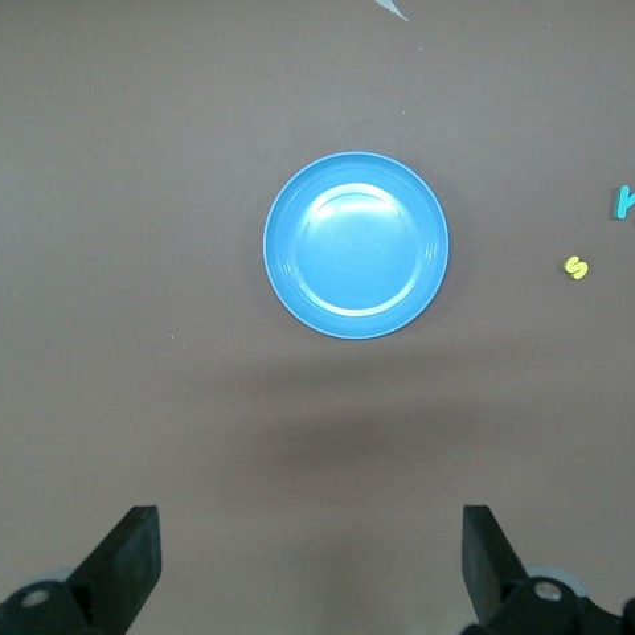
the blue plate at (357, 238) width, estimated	19.4 centimeters
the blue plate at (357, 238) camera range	56.2 centimeters
